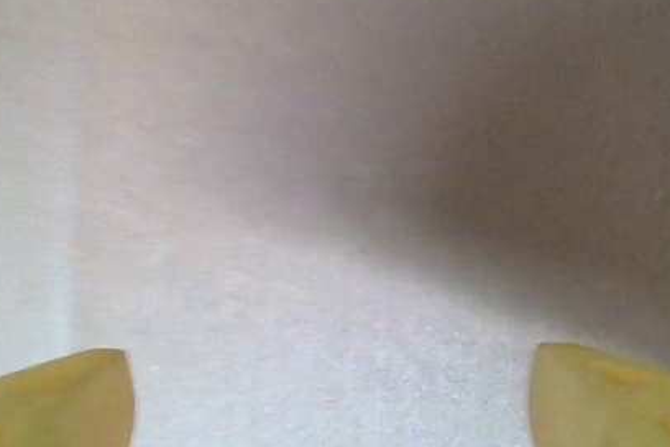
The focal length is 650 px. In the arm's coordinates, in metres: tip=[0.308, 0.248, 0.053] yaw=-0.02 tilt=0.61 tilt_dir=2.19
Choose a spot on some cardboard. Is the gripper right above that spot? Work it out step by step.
Cardboard: pixel (334, 69)
Going straight down, the gripper lands at: (415, 307)
Error right in the image ≈ -0.016 m
Error up in the image ≈ 0.052 m
Image right, in the arm's axes = (cos(yaw), sin(yaw)) = (cos(-0.02), sin(-0.02)) = (1.000, -0.020)
Image up, in the arm's axes = (-sin(yaw), cos(yaw)) = (0.020, 1.000)
Move = error right × image right + error up × image up = -0.016 × (1.000, -0.020) + 0.052 × (0.020, 1.000) = (-0.015, 0.052) m
Goal = tip + move = (0.308, 0.248) + (-0.015, 0.052) = (0.293, 0.300) m
Length of the move = √((-0.015)² + 0.052²) = 0.054 m
Lined up (within 0.02 m)? 0.054 ≥ 0.02, so no
